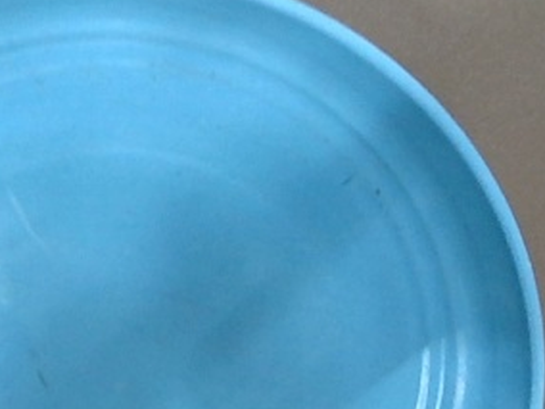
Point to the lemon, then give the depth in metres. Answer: I don't see any lemon in this image.
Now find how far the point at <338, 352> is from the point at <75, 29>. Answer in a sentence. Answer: My estimate is 0.098 meters.
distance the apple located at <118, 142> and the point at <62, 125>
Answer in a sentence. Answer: I can't find the apple in this picture.
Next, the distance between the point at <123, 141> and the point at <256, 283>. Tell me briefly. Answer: About 0.046 meters apart.
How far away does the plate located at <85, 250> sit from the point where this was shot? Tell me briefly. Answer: Looks like 0.173 meters.
